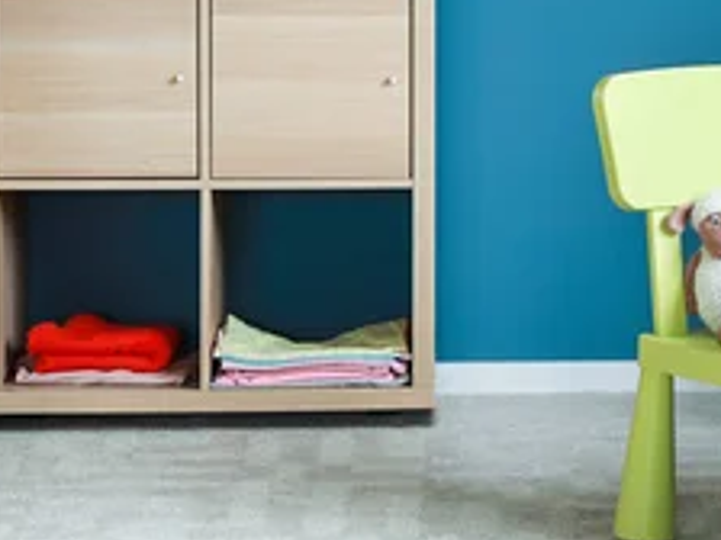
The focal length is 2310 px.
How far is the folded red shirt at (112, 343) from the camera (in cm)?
432.4
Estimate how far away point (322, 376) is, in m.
4.305
